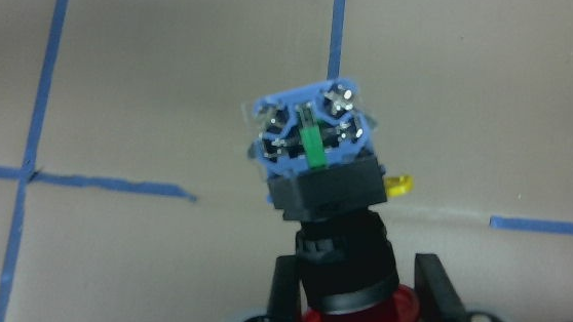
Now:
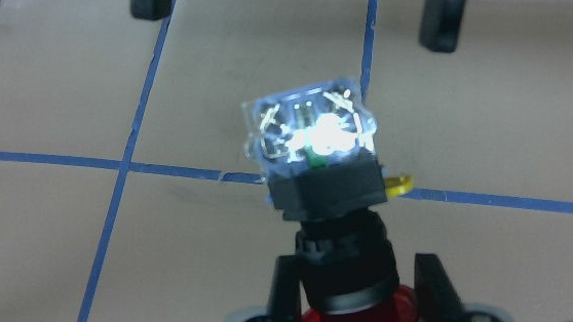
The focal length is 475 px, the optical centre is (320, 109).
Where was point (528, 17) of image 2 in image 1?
out of view
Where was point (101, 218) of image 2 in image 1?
out of view
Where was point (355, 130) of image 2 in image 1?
moved
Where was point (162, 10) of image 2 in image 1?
moved
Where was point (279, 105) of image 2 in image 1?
moved
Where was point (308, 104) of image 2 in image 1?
moved
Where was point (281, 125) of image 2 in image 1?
moved
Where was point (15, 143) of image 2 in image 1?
out of view
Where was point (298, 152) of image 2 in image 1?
moved
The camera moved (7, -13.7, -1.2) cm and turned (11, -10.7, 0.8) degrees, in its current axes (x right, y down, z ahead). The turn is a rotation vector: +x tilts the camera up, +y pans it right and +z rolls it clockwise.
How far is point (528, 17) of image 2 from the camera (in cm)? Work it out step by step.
Same point in image 1: out of view, so can't triangulate
Depth ≈ 49.4 cm
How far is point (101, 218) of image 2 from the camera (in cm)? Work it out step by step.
Same point in image 1: out of view, so can't triangulate
Depth ≈ 47.5 cm
